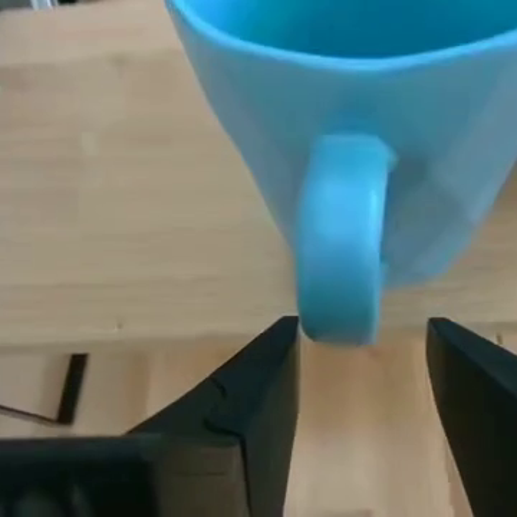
i need the depth for the light blue mug at (368,106) Answer: 7.5 centimeters
need to line up on the light blue mug at (368,106), how much each way Answer: 0.5 centimeters to the left, 5.2 centimeters up
